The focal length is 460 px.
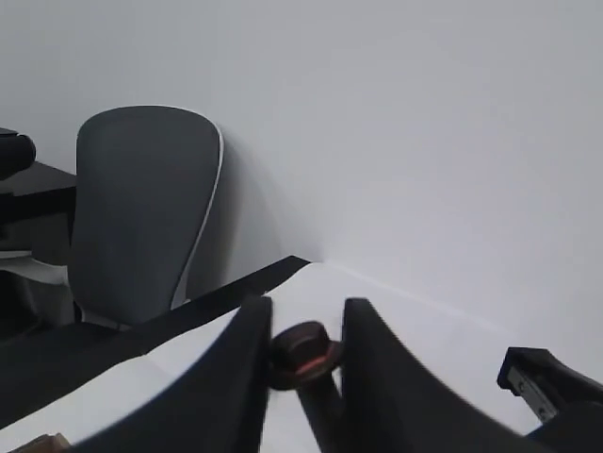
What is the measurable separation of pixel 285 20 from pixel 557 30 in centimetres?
41.1

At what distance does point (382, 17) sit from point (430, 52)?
0.090m

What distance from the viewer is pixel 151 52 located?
1.006 metres

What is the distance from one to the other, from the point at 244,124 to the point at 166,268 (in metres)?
0.331

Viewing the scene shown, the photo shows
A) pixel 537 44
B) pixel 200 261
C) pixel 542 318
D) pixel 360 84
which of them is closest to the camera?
pixel 537 44

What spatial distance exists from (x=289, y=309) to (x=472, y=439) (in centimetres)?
66.2

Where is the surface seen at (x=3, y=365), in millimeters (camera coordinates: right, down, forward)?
(-617, 329, 968)

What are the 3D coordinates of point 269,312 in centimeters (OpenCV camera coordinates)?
(-0.7, 2.5, 10.7)

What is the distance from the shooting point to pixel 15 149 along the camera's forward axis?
0.909 metres

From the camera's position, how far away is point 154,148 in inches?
38.45

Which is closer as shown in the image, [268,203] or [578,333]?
[578,333]

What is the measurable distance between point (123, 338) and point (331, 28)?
547 mm

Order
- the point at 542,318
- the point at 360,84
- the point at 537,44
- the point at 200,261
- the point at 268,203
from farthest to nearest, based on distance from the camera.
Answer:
the point at 200,261 → the point at 268,203 → the point at 360,84 → the point at 542,318 → the point at 537,44

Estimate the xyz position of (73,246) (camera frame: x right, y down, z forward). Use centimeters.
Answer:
(-55.2, 9.8, 113.3)

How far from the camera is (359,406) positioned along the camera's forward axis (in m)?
0.094

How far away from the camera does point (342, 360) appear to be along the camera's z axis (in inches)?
4.38

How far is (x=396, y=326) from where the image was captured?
681mm

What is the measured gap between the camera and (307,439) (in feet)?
1.552

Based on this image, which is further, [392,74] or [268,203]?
[268,203]

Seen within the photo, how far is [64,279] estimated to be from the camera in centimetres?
117.4

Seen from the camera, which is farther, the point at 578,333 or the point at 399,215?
the point at 399,215

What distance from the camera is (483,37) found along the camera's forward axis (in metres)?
0.610

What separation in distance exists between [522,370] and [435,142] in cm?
51.6
